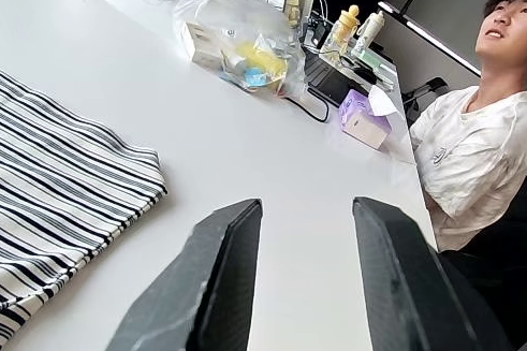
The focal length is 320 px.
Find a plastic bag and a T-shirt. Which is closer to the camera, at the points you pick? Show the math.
Plastic bag: pixel (252, 33), depth ≈ 59.8 cm
T-shirt: pixel (474, 156), depth ≈ 76.9 cm
Depths: 59.8 < 76.9
Closer: plastic bag
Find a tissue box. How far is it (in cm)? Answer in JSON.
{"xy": [371, 129], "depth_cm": 69.9}
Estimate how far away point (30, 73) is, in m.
0.34
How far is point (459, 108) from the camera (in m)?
0.87
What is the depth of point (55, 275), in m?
0.22
